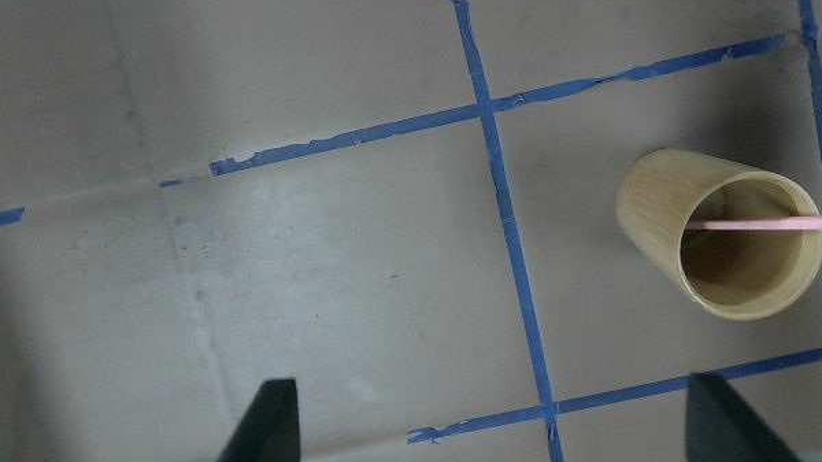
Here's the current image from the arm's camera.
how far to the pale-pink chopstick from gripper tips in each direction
right by 183 millimetres, up by 8 millimetres, forward by 181 millimetres
